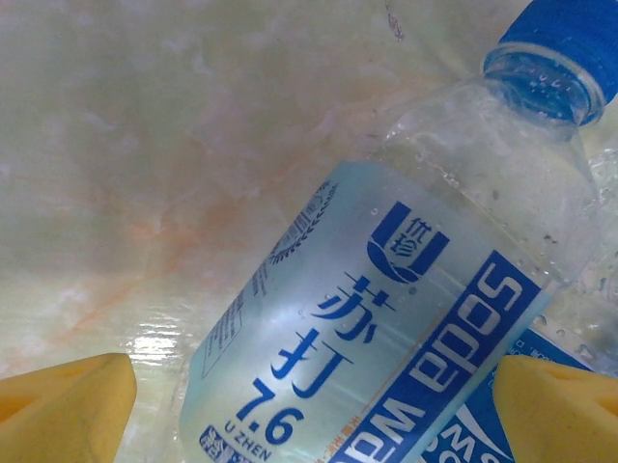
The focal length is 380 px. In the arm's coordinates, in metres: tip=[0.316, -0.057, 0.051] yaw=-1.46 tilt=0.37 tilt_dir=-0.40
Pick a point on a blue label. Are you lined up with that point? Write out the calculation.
Blue label: at (391, 415)
Going straight down, the gripper lands at: (313, 349)
Offset right in the image ≈ 0.014 m
Offset up in the image ≈ -0.009 m
Image right, in the arm's axes = (cos(yaw), sin(yaw)) = (cos(-1.46), sin(-1.46)) = (0.111, -0.994)
Image up, in the arm's axes = (-sin(yaw), cos(yaw)) = (0.994, 0.111)
Move = offset right · image right + offset up · image up = 0.014 · (0.111, -0.994) + (-0.009) · (0.994, 0.111) = (-0.007, -0.015) m
Target = tip + move = (0.316, -0.057) + (-0.007, -0.015) = (0.309, -0.072) m
Length of the move = √((-0.007)² + (-0.015)²) = 0.017 m
Lined up (within 0.02 m)? 0.017 < 0.02, so yes
